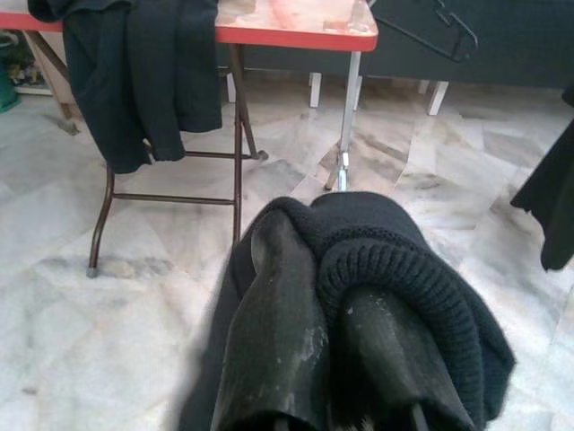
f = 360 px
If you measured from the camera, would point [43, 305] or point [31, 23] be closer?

point [31, 23]

